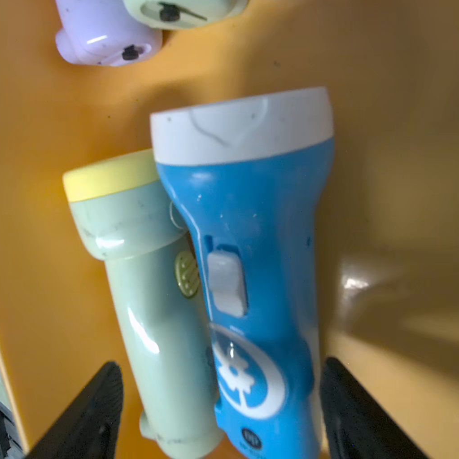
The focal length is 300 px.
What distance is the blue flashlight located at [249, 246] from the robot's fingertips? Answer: Approx. 44 mm.
